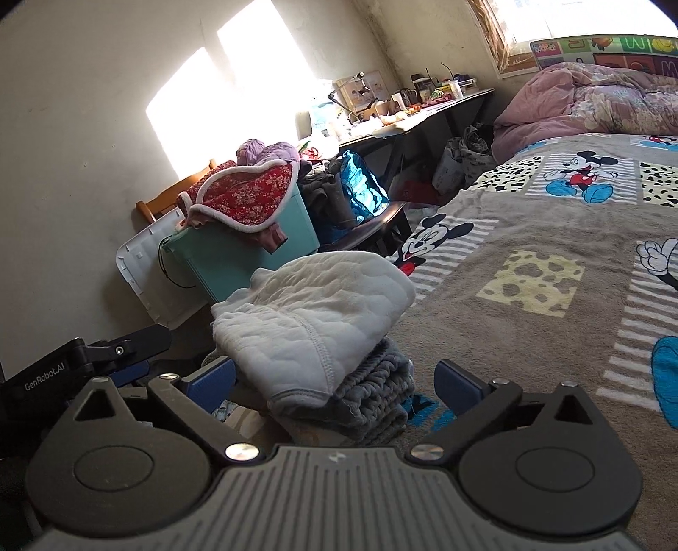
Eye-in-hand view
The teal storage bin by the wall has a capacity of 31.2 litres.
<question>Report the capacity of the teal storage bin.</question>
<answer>The teal storage bin has a capacity of 31.2 litres.</answer>
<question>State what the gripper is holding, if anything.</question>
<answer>The gripper doesn't appear to be holding anything; its jaws are open with folded fabric beyond them.</answer>
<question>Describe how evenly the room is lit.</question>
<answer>Unevenly, with bright sunlight patches and dark shadows.</answer>
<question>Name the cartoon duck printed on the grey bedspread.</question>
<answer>It's a mouse, Mickey Mouse, not a duck.</answer>
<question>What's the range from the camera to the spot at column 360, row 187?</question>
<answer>1154 mm.</answer>
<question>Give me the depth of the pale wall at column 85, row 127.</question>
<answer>893 mm.</answer>
